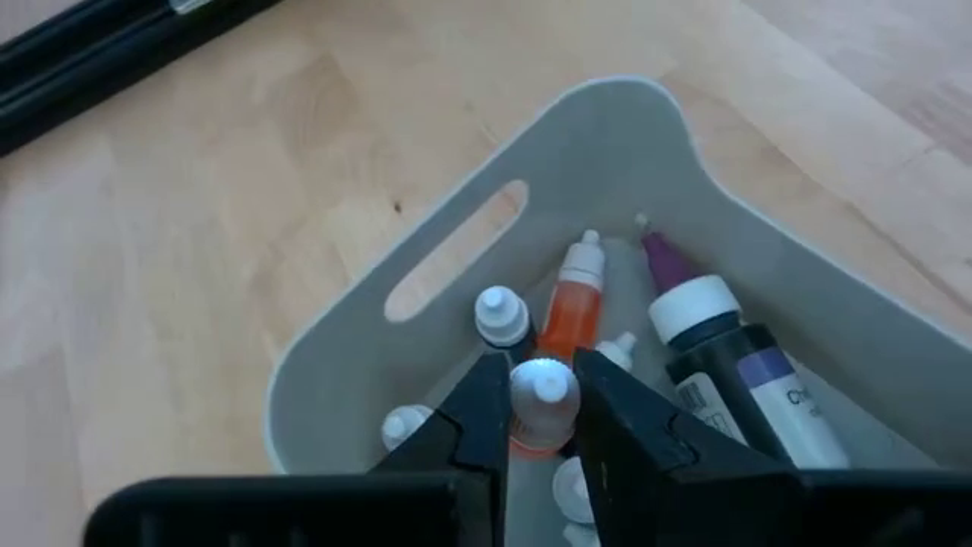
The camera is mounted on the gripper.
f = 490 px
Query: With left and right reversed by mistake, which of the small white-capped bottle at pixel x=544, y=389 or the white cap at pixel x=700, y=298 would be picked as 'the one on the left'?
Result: the white cap
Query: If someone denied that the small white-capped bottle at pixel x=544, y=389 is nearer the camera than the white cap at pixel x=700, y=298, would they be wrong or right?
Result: wrong
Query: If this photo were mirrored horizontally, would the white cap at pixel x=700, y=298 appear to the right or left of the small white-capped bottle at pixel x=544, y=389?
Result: left
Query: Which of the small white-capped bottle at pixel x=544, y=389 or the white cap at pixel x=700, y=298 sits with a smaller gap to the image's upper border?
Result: the white cap
